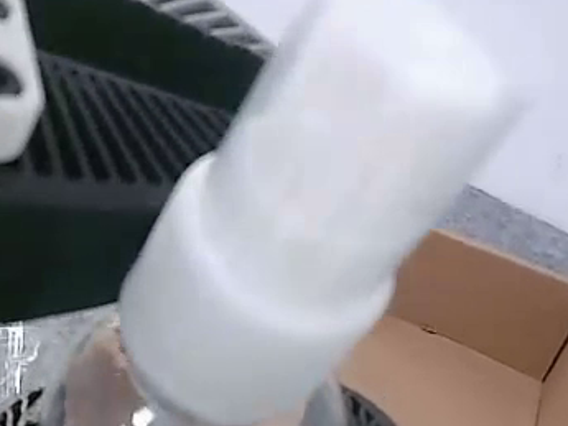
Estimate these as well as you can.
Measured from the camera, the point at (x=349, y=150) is 0.064 metres away.
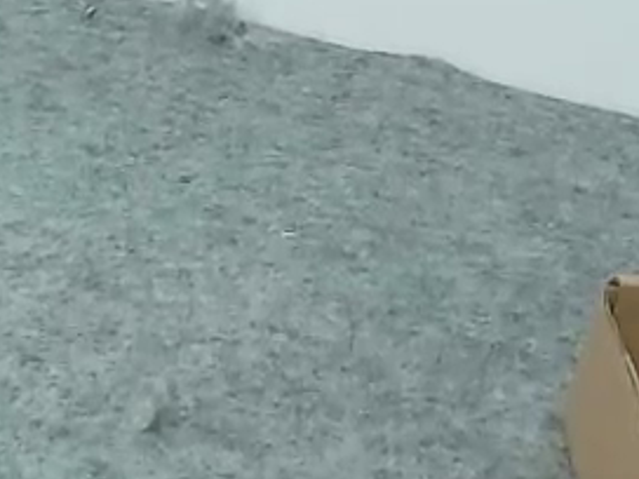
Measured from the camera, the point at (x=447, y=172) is 0.410 metres away.
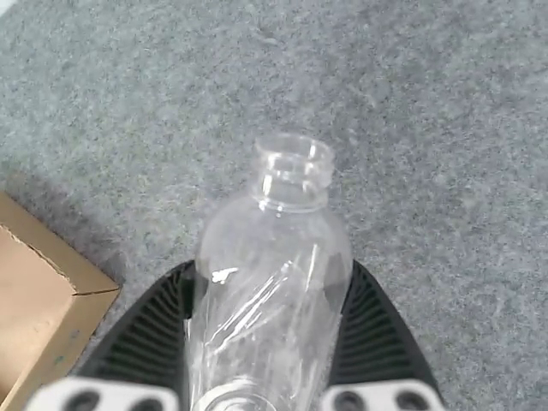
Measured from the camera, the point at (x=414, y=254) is 0.271 metres away.
